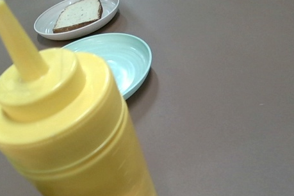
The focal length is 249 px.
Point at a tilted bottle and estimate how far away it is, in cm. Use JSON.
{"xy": [79, 155], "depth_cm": 9.8}
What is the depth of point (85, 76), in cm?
10.6
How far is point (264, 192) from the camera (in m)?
0.218
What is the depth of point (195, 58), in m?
0.376
